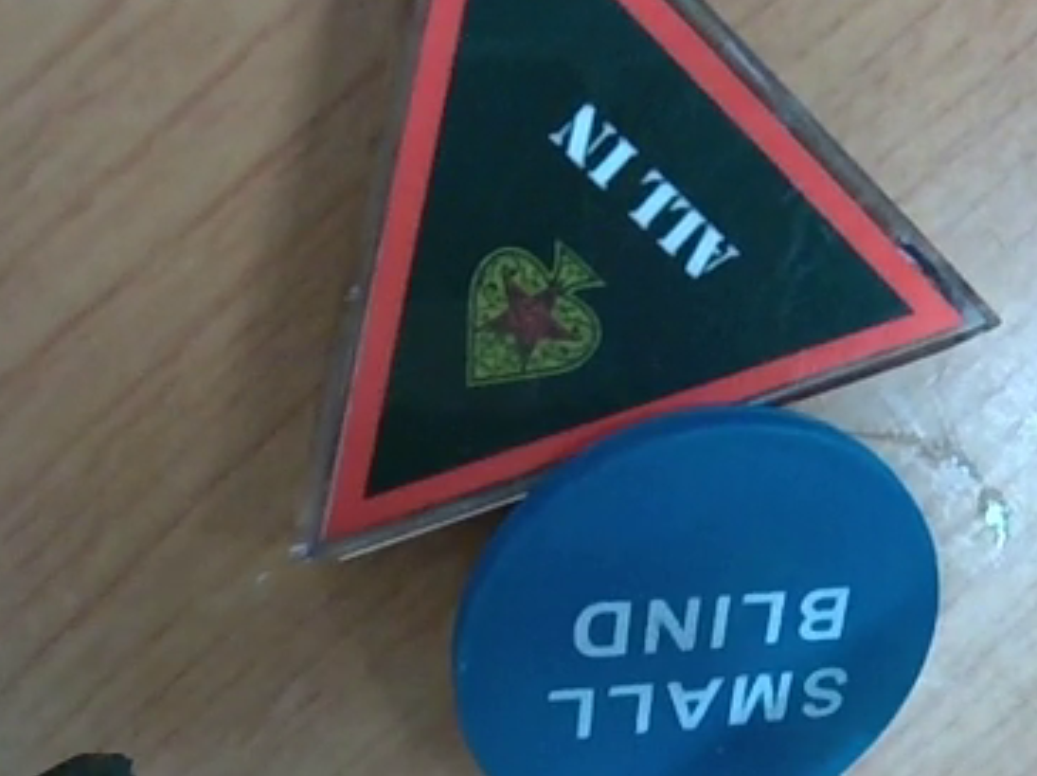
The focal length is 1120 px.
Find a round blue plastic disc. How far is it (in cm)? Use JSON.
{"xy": [703, 612], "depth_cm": 10.4}
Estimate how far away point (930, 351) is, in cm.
10.4
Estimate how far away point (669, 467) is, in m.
0.098
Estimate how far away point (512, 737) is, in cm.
10.4
